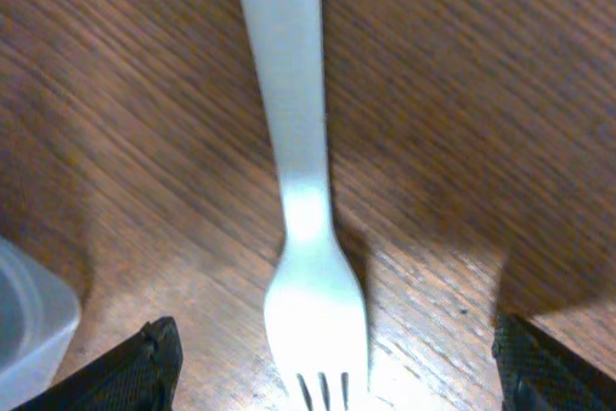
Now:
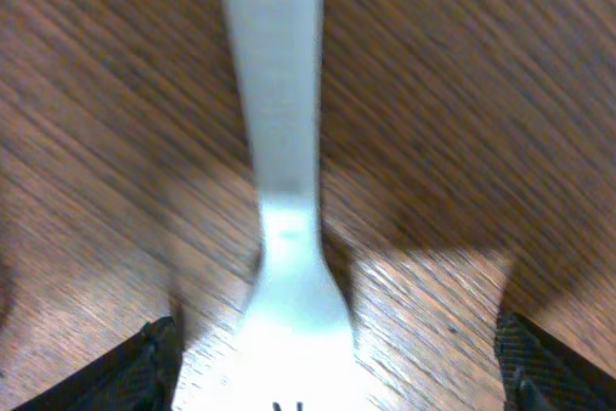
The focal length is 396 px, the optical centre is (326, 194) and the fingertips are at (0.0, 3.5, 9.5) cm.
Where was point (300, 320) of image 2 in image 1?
[318, 297]
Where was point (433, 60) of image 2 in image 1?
[420, 64]
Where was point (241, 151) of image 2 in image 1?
[267, 153]
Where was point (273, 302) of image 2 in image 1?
[292, 281]
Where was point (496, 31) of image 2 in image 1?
[474, 36]
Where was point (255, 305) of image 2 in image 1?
[277, 285]
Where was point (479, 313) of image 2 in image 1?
[487, 294]
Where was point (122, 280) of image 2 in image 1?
[173, 267]
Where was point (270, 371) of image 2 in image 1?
[292, 344]
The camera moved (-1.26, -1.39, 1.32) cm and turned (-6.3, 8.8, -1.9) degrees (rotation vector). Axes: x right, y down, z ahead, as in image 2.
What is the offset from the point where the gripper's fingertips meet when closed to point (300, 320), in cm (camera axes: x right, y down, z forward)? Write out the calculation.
Same point in image 1: (318, 297)
Lens distortion: small
Corrected for the turn = (318, 297) rotated by (6.3, -8.8, 1.9) degrees = (255, 251)
Shift in y = 251 − 320 = -69 px
Pixels from centre = 251 − 194 = 57 px
Depth = (focal length × move down − pixels from centre × move ahead) ÷ shift = (396 × (-1.39) − 57 × 1.32) ÷ (-69) = (-550.44 − 75.24) ÷ (-69) = -625.68 ÷ (-69) = 9.1 cm
Right of the camera = (x − centre x) × depth ÷ focal length = (300 − 326) × 9.1 ÷ 396 = -0.6 cm
Down from the camera = (y − centre y) × depth ÷ focal length = (320 − 194) × 9.1 ÷ 396 = 2.9 cm
Offset = (right, down, depth) − fingertips = (-0.6, 2.9, 9.1) − (0.0, 3.5, 9.5) = (-0.6, -0.6, -0.4) cm
Between the fingers? yes
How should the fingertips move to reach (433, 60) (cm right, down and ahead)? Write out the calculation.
Same point in image 1: (420, 64)
Lens distortion: small
Corrected for the turn = (420, 64) rotated by (6.3, -8.8, 1.9) degrees = (365, 20)
Shift in x = 365 − 433 = -68 px
Pixels from centre = 365 − 326 = 39 px
Depth = (focal length × move right − pixels from centre × move ahead) ÷ shift = (396 × (-1.26) − 39 × 1.32) ÷ (-68) = (-498.96 − 51.48) ÷ (-68) = -550.44 ÷ (-68) = 8.1 cm
Right of the camera = (x − centre x) × depth ÷ focal length = (433 − 326) × 8.1 ÷ 396 = 2.2 cm
Down from the camera = (y − centre y) × depth ÷ focal length = (60 − 194) × 8.1 ÷ 396 = -2.7 cm
Offset = (right, down, depth) − fingertips = (2.2, -2.7, 8.1) − (0.0, 3.5, 9.5) = (2.2, -6.2, -1.4) cm
Between the fingers? no
